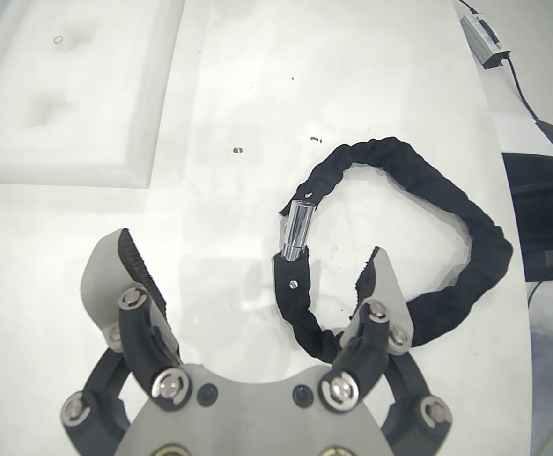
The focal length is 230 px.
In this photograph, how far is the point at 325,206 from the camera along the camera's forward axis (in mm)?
222

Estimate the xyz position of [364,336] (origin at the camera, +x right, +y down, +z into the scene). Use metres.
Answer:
(0.030, 0.037, 0.077)

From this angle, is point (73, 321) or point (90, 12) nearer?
point (73, 321)

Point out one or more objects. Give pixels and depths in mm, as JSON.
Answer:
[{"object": "lock", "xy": [296, 230], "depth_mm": 178}]

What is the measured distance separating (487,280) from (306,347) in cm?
16.4

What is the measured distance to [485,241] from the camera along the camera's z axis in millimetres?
204

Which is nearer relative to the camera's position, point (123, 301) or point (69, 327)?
point (123, 301)

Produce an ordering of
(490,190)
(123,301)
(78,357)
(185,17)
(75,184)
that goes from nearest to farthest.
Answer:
(123,301), (78,357), (75,184), (490,190), (185,17)

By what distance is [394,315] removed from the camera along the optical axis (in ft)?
0.28

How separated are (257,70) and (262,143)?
0.09m

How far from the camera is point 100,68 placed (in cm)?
19.8

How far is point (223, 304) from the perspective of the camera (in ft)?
0.63

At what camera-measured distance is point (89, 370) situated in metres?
0.17

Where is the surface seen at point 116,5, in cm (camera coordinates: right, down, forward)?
(-17.5, -24.9, 22.0)

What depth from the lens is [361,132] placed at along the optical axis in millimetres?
243

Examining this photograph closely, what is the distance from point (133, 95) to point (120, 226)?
121 mm

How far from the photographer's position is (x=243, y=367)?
182 millimetres

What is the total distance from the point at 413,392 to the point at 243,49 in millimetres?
329
